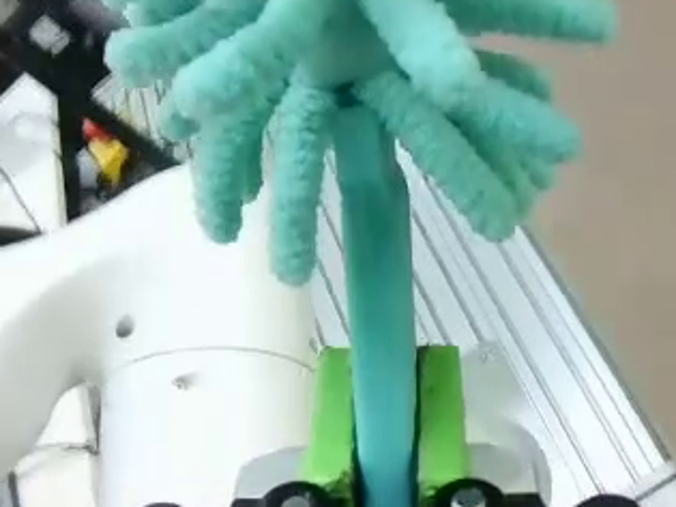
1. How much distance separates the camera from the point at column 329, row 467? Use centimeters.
Around 12.0cm
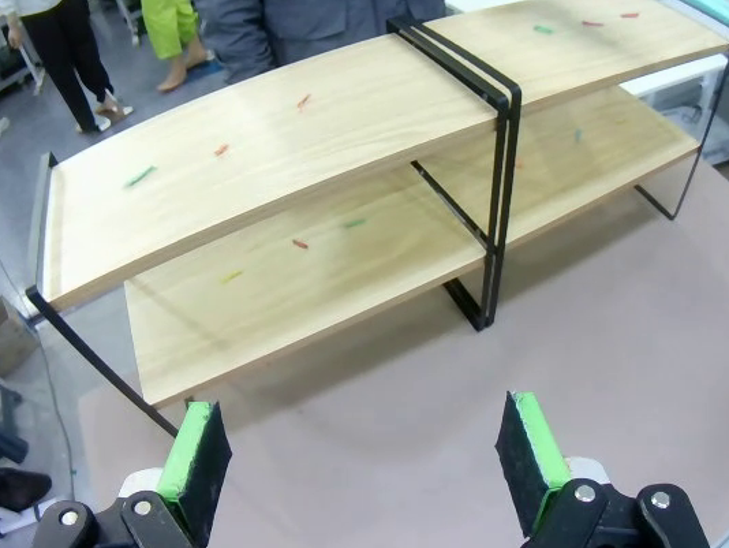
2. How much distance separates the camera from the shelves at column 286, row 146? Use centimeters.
Around 39.5cm
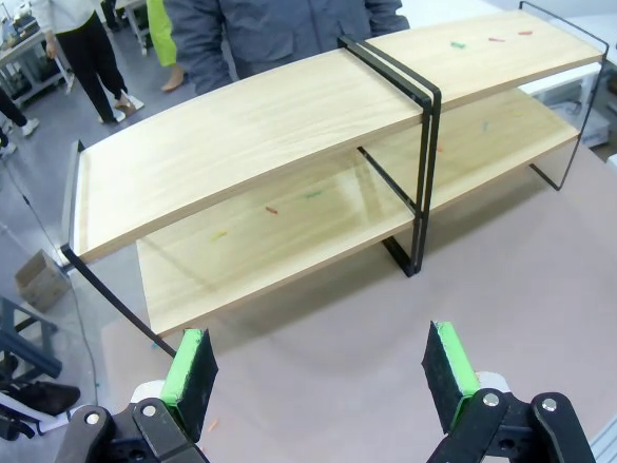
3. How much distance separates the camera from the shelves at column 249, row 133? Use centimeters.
Around 40.7cm
